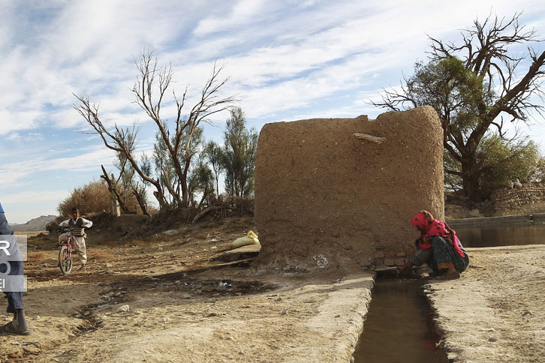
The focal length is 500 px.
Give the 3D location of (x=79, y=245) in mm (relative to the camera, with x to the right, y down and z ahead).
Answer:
(-3409, 1132, 8733)

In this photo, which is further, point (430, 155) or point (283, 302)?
point (430, 155)

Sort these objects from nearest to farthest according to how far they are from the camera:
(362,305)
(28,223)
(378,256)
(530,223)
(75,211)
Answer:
(362,305)
(378,256)
(75,211)
(530,223)
(28,223)

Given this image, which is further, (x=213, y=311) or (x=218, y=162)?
(x=218, y=162)

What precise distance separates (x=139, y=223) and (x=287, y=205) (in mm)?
13634

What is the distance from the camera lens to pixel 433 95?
2313 cm

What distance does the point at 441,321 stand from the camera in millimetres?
4318

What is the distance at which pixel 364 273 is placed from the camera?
7.01 m

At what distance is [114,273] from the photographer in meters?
8.61

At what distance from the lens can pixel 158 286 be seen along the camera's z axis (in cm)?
696

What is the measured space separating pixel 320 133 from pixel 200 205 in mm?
12089

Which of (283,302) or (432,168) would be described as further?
(432,168)

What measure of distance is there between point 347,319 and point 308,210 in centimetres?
323

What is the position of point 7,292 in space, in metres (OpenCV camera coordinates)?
(-2.02, 0.84, 3.74)

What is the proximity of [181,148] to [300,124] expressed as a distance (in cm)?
1585

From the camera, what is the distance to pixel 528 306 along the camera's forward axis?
465 cm

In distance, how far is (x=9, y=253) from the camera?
3770mm

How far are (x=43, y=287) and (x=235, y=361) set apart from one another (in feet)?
13.6

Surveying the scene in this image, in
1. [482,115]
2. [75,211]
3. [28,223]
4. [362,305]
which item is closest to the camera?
[362,305]

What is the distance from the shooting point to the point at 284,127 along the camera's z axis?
7.76 metres

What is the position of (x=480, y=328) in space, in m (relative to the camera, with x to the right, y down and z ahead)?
(1.64, 1.16, 4.04)

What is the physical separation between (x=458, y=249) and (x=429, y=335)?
8.88ft

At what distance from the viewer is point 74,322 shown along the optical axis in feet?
15.2
